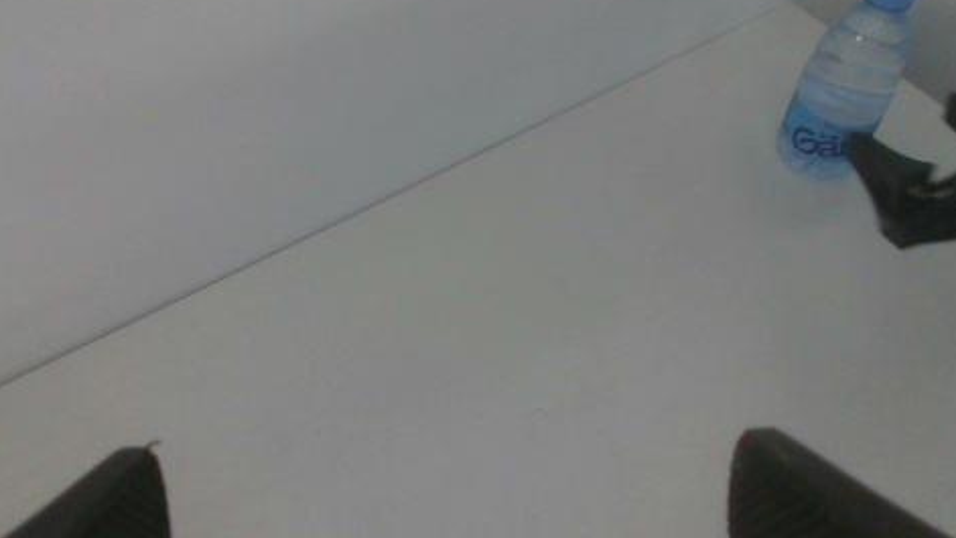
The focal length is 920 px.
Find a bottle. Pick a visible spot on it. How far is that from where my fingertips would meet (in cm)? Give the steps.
Where the fingertips would meet: at (448, 510), depth ≈ 11.9 cm
Bottle: at (843, 76), depth ≈ 64.0 cm
Ahead = object depth - fingertip depth = 64.0 - 11.9 = 52.1 cm
Right of the fingertips ≈ 29.1 cm
Down from the fingertips ≈ -16.6 cm
Total distance = √(ahead² + right² + down²) = √(52.1² + 29.1² + (-16.6)²) = 61.9 cm
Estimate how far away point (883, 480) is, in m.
0.57
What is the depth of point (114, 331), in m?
0.66
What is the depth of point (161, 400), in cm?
62.6
